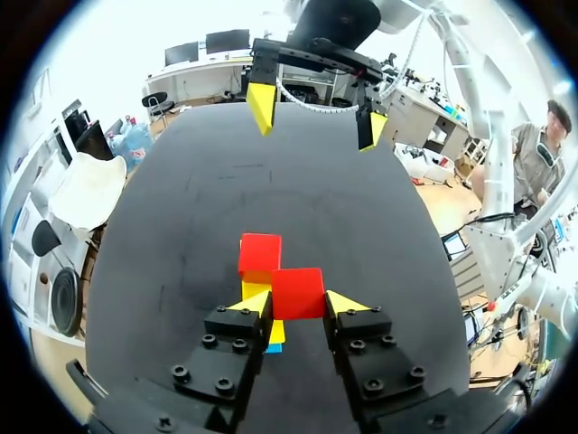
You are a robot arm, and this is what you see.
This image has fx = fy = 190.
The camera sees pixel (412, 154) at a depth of 1634 millimeters.
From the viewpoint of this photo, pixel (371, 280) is 256 millimeters away.
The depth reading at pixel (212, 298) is 215 millimeters.
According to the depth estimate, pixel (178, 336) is 175 millimeters from the camera.
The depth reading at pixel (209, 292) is 219 millimeters.
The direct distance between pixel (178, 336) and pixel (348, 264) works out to 260 millimeters.
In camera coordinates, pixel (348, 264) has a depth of 268 millimeters.
